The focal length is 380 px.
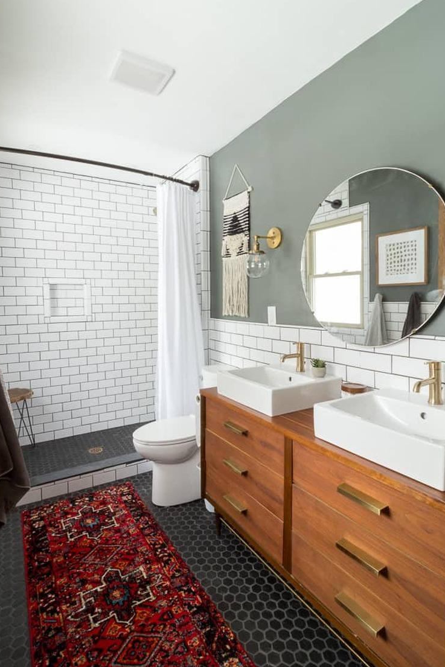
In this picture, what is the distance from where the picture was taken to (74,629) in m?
1.58

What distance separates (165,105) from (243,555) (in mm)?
2670

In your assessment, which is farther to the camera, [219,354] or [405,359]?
[219,354]

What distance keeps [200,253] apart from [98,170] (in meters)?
1.24

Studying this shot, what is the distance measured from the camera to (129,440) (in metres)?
3.46

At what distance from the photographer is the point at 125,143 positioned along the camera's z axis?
289cm

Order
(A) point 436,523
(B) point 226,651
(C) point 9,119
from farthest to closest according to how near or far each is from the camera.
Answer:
(C) point 9,119 > (B) point 226,651 > (A) point 436,523

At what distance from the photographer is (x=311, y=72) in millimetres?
1999

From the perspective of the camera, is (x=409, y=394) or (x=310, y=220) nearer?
(x=409, y=394)

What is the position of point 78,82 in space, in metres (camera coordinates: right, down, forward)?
(-0.81, -1.40, 2.08)

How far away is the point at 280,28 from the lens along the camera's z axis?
1.69 m

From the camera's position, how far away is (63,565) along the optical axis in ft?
6.43

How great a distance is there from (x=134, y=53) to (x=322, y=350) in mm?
1802

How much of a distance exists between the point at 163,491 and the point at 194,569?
0.64 metres

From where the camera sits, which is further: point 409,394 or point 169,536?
point 169,536

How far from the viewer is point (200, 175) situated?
3.13 metres

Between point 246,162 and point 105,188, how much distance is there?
1.61 meters

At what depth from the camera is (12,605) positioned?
1719 millimetres

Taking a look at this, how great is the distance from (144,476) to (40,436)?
1.17m

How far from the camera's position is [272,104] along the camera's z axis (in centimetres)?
232

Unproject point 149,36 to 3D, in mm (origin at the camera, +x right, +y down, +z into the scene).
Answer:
(-342, -1391, 1736)

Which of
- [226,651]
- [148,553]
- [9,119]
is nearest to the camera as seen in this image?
[226,651]

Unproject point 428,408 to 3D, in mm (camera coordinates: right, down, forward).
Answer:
(767, 278, 1412)
